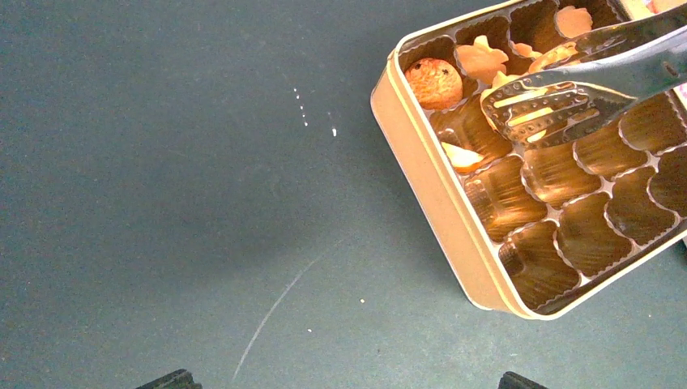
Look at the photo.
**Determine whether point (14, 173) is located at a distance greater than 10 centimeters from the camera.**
yes

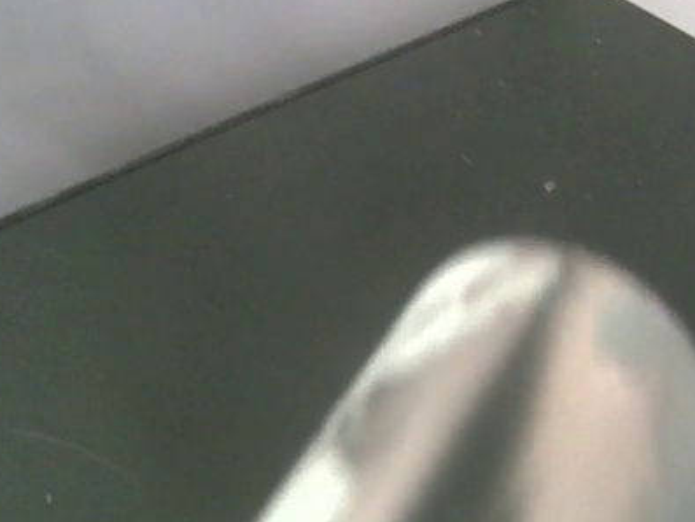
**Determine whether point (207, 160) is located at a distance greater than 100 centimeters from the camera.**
no

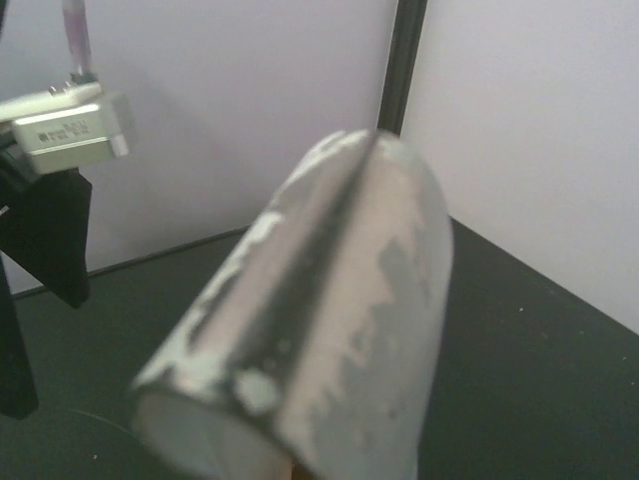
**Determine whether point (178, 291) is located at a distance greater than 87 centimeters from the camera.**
no

